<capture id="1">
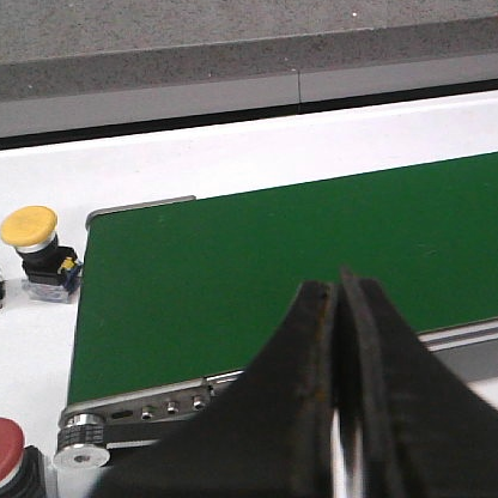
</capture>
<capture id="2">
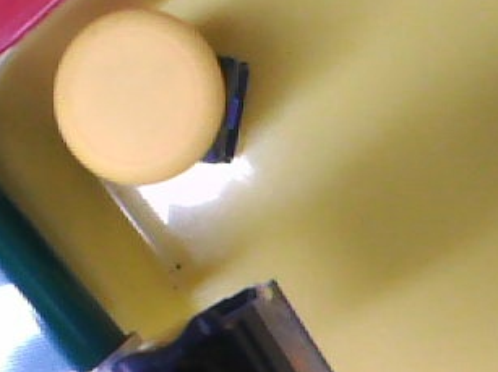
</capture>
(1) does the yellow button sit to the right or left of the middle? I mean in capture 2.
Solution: left
